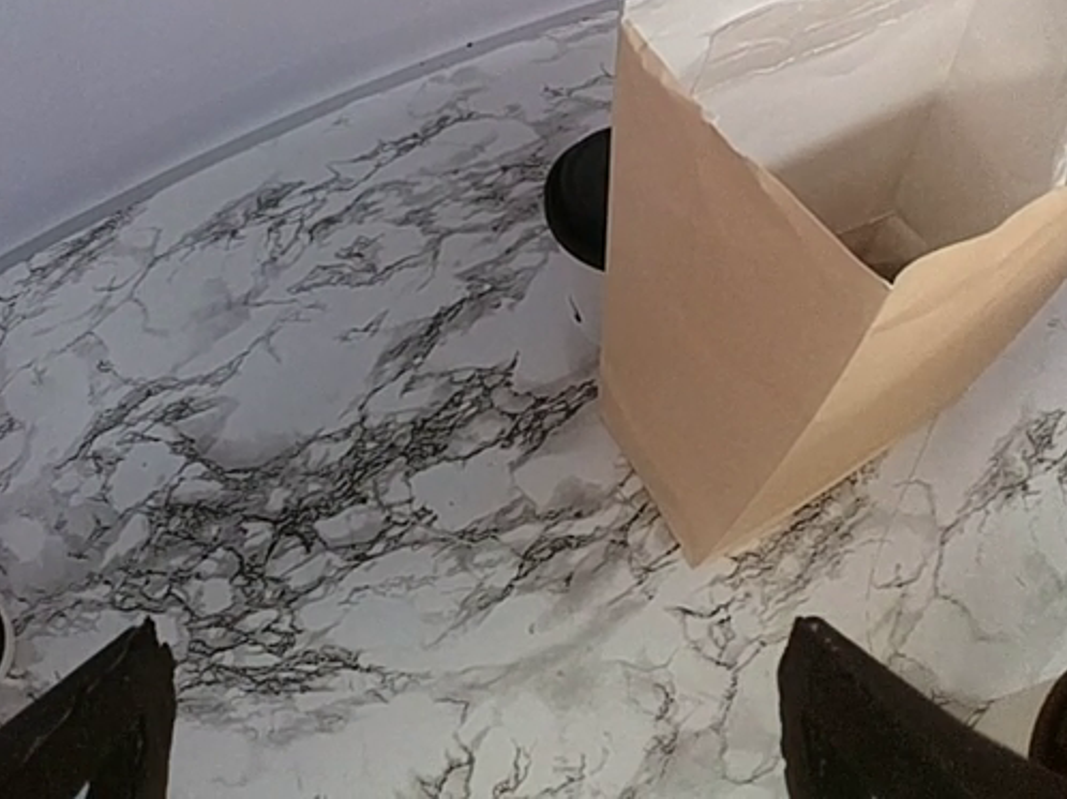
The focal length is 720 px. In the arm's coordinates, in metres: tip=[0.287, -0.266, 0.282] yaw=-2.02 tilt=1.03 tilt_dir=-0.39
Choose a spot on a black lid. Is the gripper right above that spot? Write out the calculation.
Black lid: pixel (575, 187)
Spot straight below the gripper: (534, 712)
Gap right in the image: about 0.037 m
Gap up in the image: about 0.228 m
Image right, in the arm's axes = (cos(yaw), sin(yaw)) = (cos(-2.02), sin(-2.02)) = (-0.434, -0.901)
Image up, in the arm's axes = (-sin(yaw), cos(yaw)) = (0.901, -0.434)
Move = gap right * image right + gap up * image up = 0.037 * (-0.434, -0.901) + 0.228 * (0.901, -0.434) = (0.189, -0.132) m
Target = tip + move = (0.287, -0.266) + (0.189, -0.132) = (0.476, -0.398) m
Distance to move = sqrt(0.189^2 + (-0.132)^2) = 0.231 m
Lined up (within 0.02 m)? 0.231 >= 0.02, so no
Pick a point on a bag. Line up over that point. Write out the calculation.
Bag: pixel (855, 129)
Spot straight below the gripper: (534, 712)
Gap right in the image: about 0.170 m
Gap up in the image: about 0.221 m
Image right, in the arm's axes = (cos(yaw), sin(yaw)) = (cos(-2.02), sin(-2.02)) = (-0.434, -0.901)
Image up, in the arm's axes = (-sin(yaw), cos(yaw)) = (0.901, -0.434)
Move = gap right * image right + gap up * image up = 0.170 * (-0.434, -0.901) + 0.221 * (0.901, -0.434) = (0.125, -0.249) m
Target = tip + move = (0.287, -0.266) + (0.125, -0.249) = (0.412, -0.515) m
Distance to move = sqrt(0.125^2 + (-0.249)^2) = 0.279 m
Lined up to begin with (within 0.02 m)? 0.279 >= 0.02, so no
